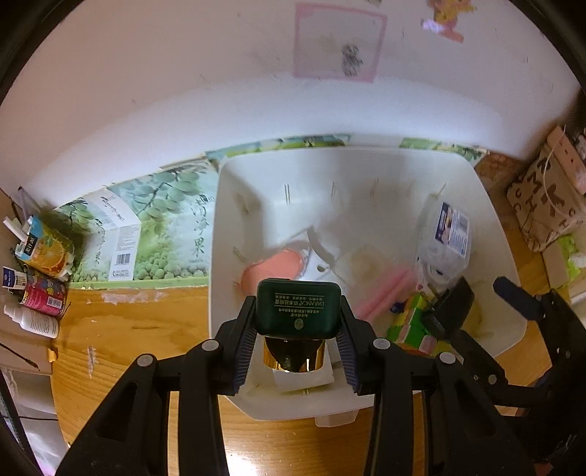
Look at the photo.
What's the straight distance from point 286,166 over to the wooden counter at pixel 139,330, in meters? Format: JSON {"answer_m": 0.280}
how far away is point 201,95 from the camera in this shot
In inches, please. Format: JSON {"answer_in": 5.9}
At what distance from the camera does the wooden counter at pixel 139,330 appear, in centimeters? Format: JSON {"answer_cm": 23.1}
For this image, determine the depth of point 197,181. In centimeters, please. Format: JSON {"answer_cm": 24.4}
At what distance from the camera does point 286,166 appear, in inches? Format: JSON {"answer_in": 9.5}
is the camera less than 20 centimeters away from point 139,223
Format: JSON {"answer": false}
